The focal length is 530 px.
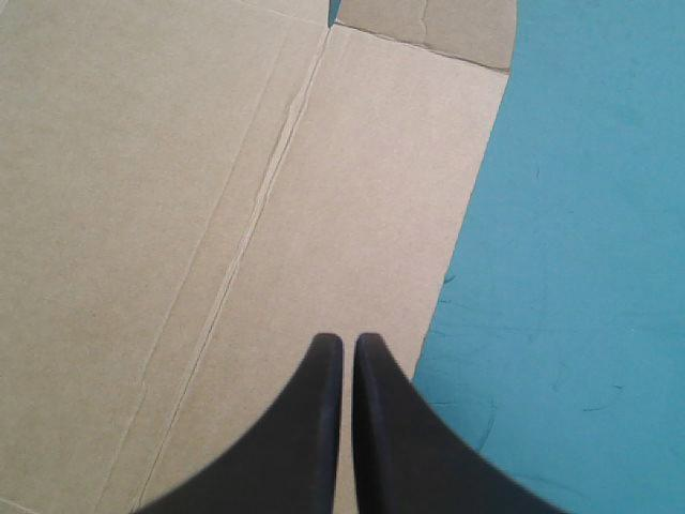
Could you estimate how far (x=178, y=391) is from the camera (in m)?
0.245

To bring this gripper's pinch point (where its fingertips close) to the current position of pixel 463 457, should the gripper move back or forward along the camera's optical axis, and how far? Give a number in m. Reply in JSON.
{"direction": "back", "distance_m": 0.049}

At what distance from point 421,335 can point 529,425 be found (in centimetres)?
6.1

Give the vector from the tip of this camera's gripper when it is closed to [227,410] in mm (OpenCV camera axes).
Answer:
(-53, 49, 120)

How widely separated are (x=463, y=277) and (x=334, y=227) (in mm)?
67

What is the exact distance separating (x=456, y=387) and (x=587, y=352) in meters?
0.062

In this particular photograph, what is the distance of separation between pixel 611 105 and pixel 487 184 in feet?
0.251

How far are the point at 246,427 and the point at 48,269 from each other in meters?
0.124

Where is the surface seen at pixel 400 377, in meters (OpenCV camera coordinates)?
(0.011, 0.027, 0.097)

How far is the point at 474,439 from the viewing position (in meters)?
0.238

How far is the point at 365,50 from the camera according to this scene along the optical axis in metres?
0.285

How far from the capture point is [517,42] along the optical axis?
28.2 centimetres

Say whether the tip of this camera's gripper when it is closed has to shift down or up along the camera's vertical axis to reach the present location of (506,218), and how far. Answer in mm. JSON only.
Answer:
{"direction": "up", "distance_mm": 39}

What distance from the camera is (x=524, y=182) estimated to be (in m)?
0.265

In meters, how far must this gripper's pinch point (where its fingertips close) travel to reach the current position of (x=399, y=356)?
0.128

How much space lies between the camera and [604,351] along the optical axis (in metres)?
0.244

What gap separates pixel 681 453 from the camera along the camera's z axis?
232mm

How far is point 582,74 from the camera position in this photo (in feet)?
0.906

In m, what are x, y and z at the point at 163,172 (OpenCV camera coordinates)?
(-0.091, -0.030, 0.271)

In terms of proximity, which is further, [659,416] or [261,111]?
[261,111]

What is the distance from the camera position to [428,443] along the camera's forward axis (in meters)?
0.076

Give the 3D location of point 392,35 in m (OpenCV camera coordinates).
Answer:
(0.027, -0.106, 0.286)

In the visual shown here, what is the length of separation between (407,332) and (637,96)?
0.553ft
